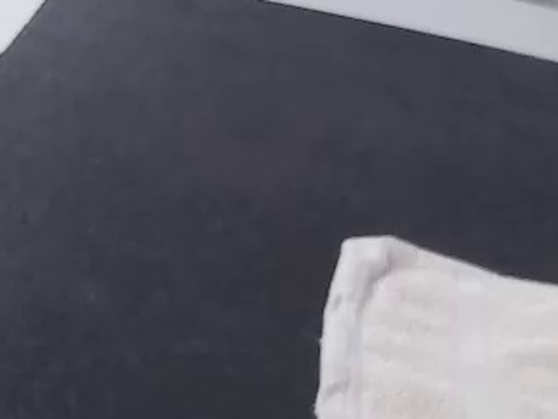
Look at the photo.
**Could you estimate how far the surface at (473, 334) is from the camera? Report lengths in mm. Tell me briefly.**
That's 473 millimeters.

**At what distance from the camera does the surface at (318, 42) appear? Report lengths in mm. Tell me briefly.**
Roughly 804 millimeters from the viewpoint.

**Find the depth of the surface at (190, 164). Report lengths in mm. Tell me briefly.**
576 millimeters from the camera.

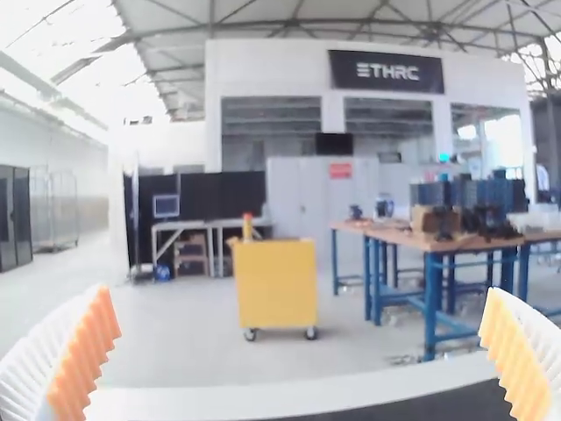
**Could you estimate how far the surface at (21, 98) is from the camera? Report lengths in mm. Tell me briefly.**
That's 6798 millimeters.

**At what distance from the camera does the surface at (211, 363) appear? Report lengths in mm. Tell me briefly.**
Roughly 3409 millimeters from the viewpoint.

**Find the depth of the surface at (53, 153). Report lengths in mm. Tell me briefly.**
7948 millimeters from the camera.

